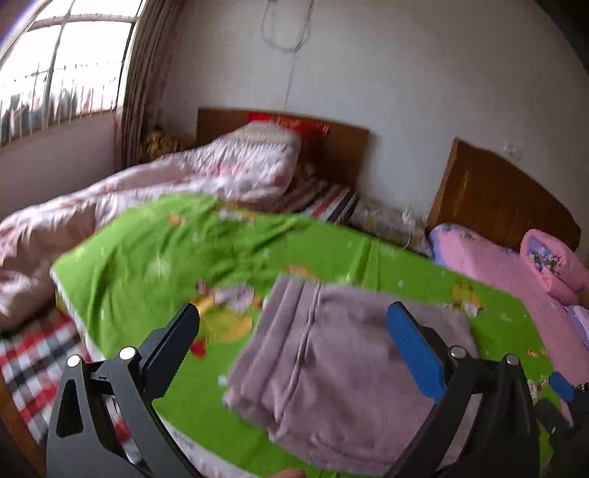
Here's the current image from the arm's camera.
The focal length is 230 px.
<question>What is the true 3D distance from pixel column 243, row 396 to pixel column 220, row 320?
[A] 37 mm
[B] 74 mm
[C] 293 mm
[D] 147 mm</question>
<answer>D</answer>
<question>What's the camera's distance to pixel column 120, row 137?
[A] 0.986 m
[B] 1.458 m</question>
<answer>B</answer>
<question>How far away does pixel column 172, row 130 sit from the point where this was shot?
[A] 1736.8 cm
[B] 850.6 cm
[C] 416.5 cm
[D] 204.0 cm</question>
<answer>D</answer>
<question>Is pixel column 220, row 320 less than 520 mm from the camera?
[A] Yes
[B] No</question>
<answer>A</answer>
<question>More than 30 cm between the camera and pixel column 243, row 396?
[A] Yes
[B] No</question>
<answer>B</answer>
